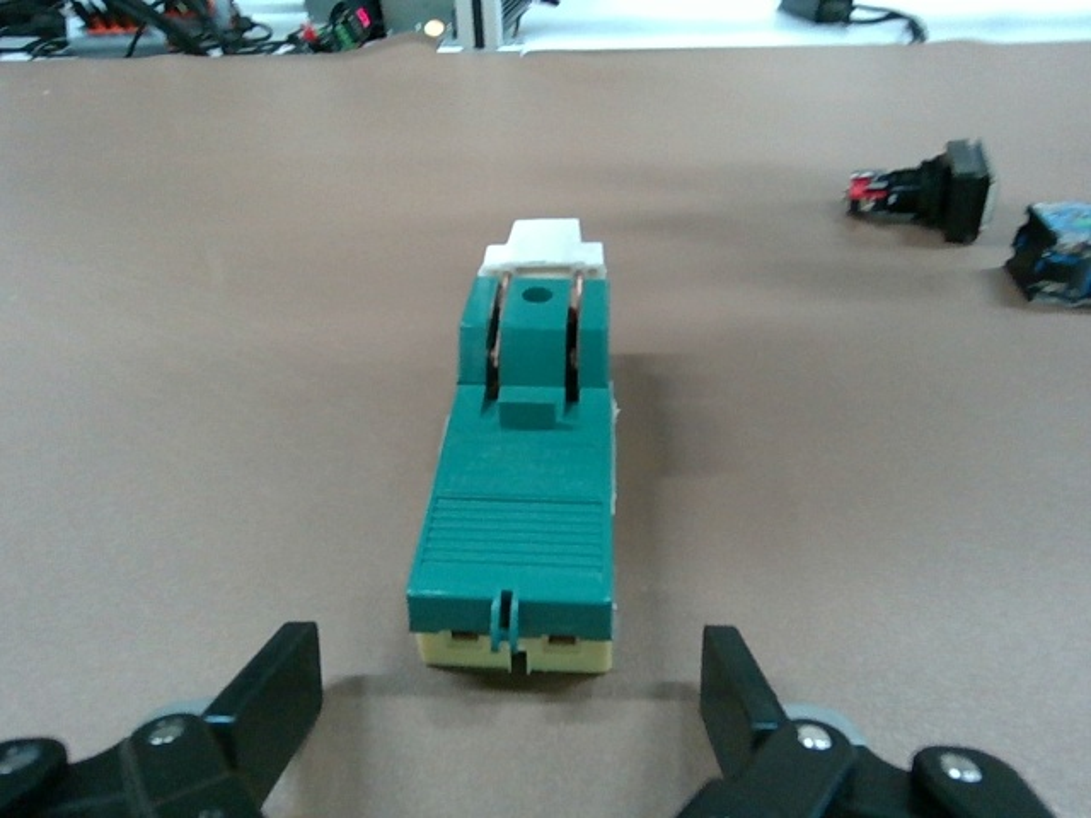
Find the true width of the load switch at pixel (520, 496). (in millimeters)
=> 43
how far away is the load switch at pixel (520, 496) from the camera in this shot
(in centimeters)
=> 15
